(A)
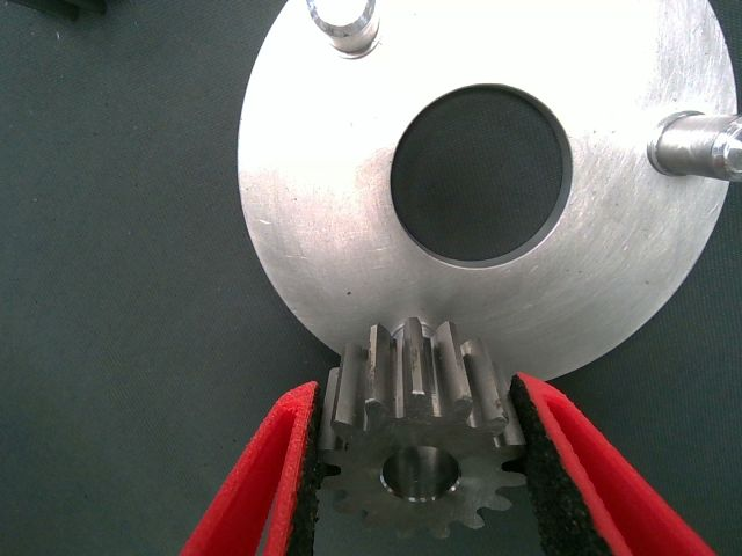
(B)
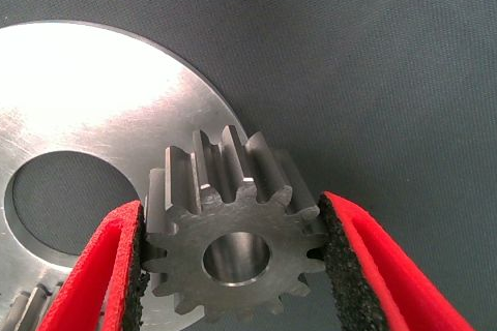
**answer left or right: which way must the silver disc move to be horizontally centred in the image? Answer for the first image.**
left

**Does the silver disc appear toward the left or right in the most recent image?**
left

